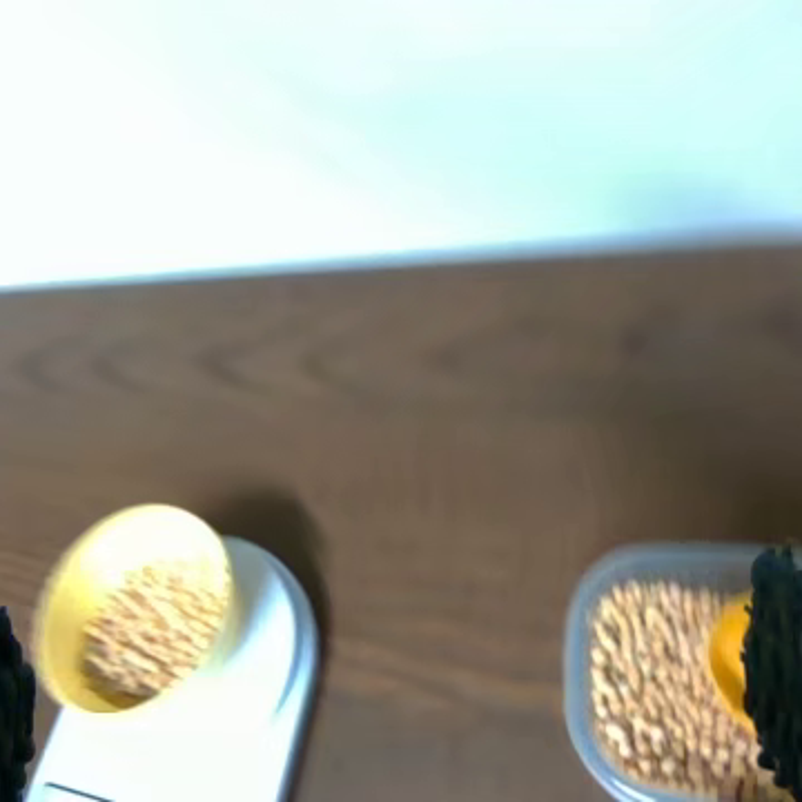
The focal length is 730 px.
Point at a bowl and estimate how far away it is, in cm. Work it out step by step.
Position in the image: (154, 533)
Opposite edges: (135, 506), (135, 716)
Span in pixels = 716 - 506 = 210 px
Actual span ≈ 11.6 cm
Depth = focal length · actual span / span in pixels = 730 · 11.6 / 210 = 40.3 cm
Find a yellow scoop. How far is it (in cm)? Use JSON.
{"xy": [718, 658], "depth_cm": 33.4}
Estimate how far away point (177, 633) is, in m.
0.420
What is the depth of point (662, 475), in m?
0.446
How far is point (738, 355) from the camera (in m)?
0.477
